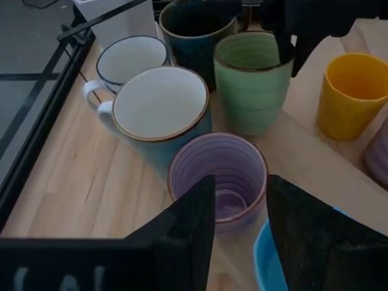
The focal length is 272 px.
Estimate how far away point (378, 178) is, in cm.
35.4
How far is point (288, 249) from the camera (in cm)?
8.2
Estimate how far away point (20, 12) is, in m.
2.336
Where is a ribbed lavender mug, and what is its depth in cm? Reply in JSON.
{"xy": [220, 175], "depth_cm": 29.2}
